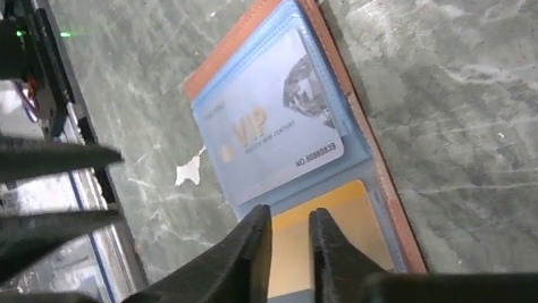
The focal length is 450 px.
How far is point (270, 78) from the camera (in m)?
0.20
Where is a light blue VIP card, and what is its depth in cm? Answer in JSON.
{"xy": [267, 111], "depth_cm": 20.7}
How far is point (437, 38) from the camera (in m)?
0.15
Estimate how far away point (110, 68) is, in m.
0.35
